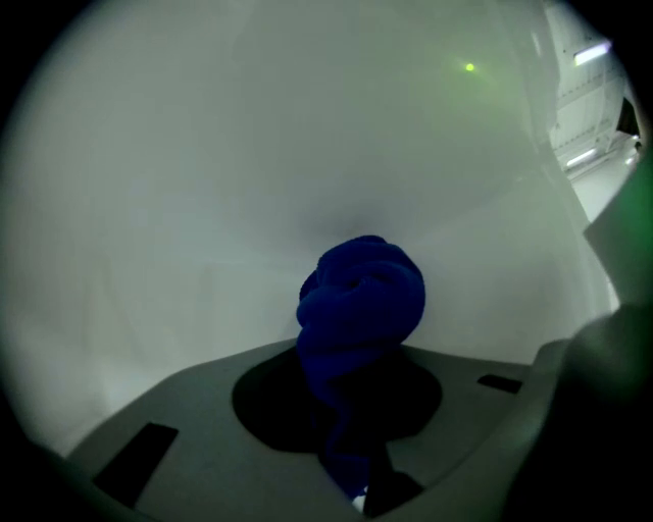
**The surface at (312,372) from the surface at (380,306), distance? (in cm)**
5.2

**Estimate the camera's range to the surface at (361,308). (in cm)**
7.2

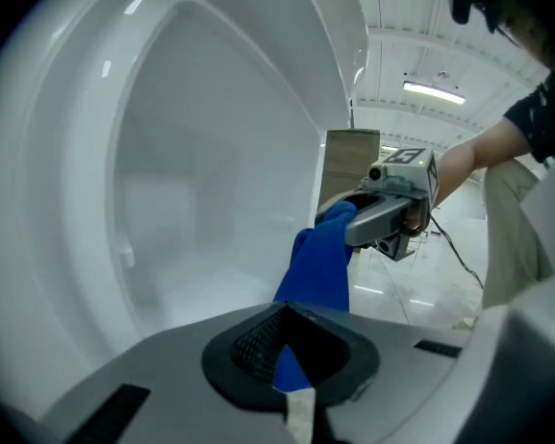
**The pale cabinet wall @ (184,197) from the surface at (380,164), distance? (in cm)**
30.0

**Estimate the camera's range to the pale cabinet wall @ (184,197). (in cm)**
21.2

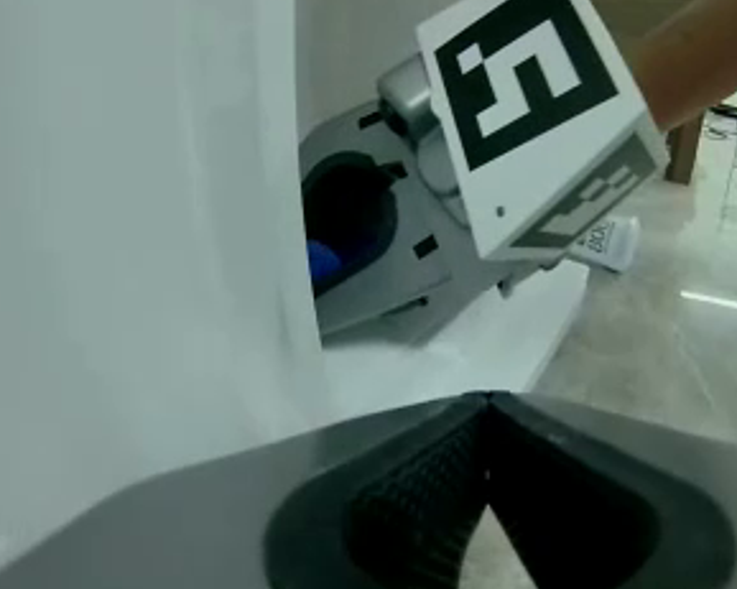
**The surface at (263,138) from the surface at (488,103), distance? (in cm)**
6.5

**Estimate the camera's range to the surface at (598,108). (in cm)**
7.9

